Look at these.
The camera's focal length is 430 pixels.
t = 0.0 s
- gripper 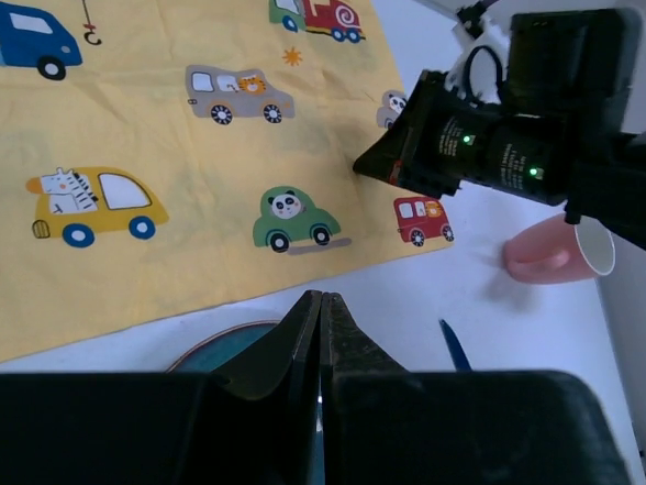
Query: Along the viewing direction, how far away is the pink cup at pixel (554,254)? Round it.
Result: 47 cm
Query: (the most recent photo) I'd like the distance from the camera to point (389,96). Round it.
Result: 51 cm
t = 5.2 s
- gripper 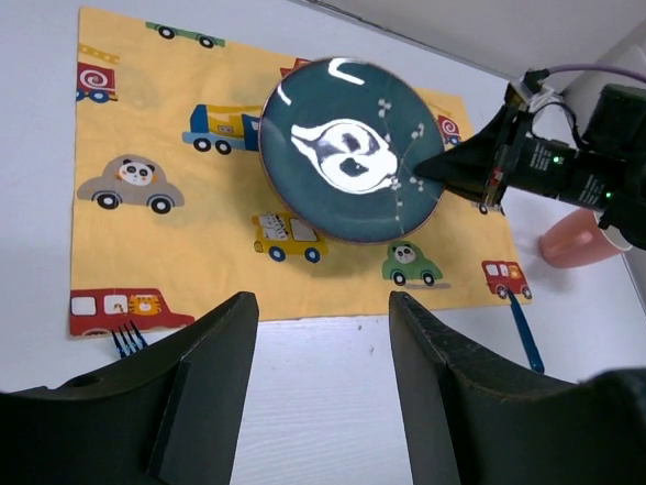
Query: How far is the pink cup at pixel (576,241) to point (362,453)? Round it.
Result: 42 cm
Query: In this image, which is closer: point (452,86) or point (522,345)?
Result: Point (522,345)
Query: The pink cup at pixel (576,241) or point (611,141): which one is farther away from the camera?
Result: The pink cup at pixel (576,241)
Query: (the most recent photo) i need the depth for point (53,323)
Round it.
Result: 34 cm
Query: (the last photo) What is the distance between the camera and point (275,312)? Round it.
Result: 42 cm
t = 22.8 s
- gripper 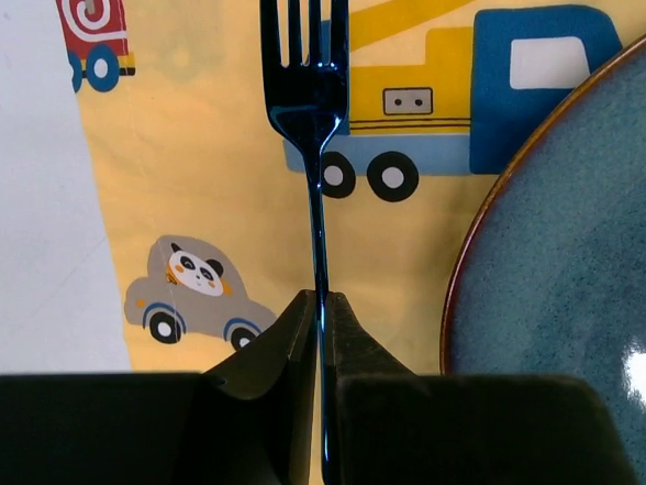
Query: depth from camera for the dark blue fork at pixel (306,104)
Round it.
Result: 12 cm
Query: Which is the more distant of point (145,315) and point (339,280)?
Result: Point (145,315)
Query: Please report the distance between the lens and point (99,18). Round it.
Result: 18 cm
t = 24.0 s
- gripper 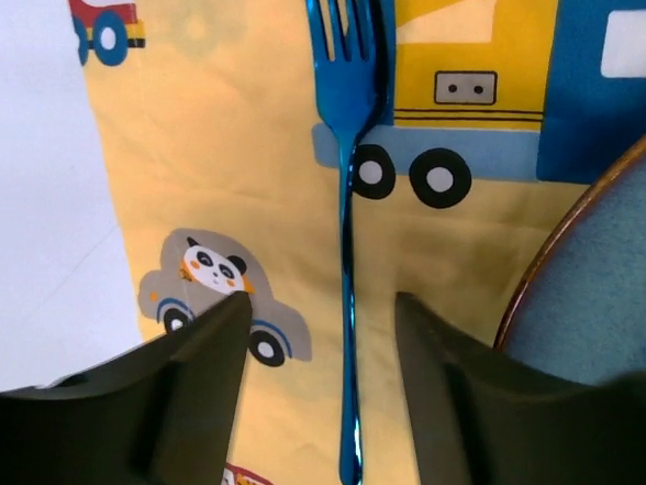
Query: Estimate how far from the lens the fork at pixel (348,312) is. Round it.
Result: 16 cm
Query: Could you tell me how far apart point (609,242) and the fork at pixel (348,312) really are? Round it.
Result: 9 cm
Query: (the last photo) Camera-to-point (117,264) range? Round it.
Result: 21 cm
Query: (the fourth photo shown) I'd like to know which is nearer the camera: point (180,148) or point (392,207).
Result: Point (392,207)
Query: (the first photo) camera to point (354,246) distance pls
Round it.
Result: 42 cm
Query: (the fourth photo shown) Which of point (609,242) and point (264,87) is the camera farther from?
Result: Point (264,87)
